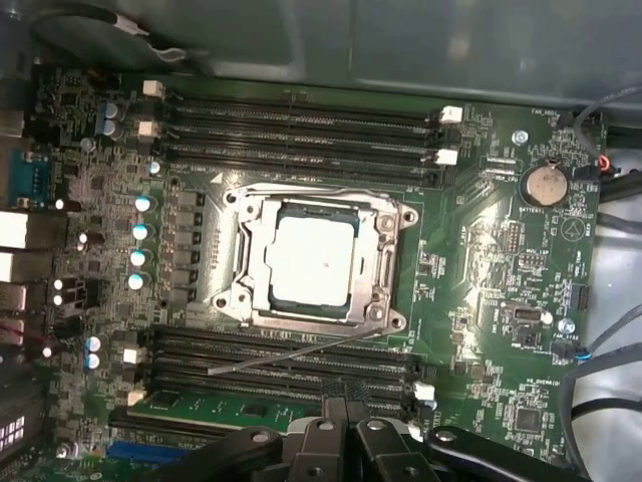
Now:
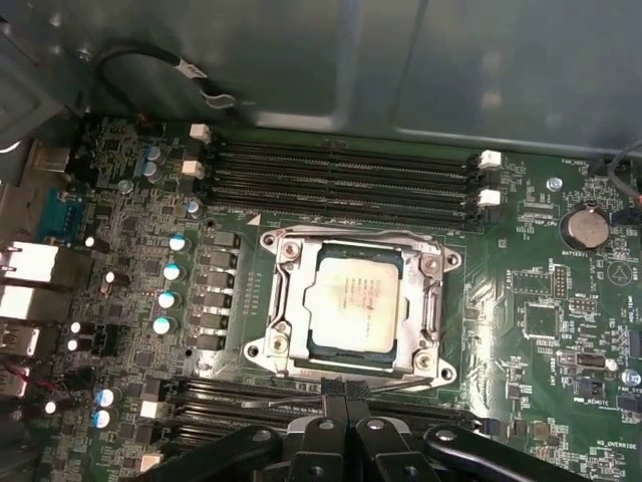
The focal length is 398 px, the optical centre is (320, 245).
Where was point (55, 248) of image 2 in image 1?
[25, 216]
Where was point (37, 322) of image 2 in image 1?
[22, 282]
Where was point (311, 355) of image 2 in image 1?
[272, 307]
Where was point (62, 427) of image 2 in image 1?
[62, 365]
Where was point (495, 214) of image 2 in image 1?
[452, 173]
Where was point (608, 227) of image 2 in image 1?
[567, 184]
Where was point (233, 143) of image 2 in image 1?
[190, 97]
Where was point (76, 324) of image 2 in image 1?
[58, 282]
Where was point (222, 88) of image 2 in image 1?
[171, 40]
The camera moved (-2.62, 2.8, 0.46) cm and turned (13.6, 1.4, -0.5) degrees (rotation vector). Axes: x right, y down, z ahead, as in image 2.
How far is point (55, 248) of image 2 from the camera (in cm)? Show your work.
Match in image 1: (25, 216)
Lens distortion: small
Without the rotation = (25, 216) rotated by (-13.6, -1.4, 0.5) degrees = (6, 309)
Parallax in y = 309 - 248 = 61 px
Pixels from centre = 309 - 245 = 64 px
Depth = (focal length * move down - pixels from centre * move ahead) / parallax = (398 * 2.8 - 64 * 0.46) / 61 = (1114.4 - 29.44) / 61 = 1084.96 / 61 = 17.8 cm
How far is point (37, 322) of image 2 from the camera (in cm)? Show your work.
Match in image 1: (22, 282)
Lens distortion: small
Without the rotation = (22, 282) rotated by (-13.6, -1.4, 0.5) degrees = (-10, 380)
Parallax in y = 380 - 322 = 58 px
Pixels from centre = 380 - 245 = 135 px
Depth = (focal length * move down - pixels from centre * move ahead) / parallax = (398 * 2.8 - 135 * 0.46) / 58 = (1114.4 - 62.1) / 58 = 1052.3 / 58 = 18.1 cm
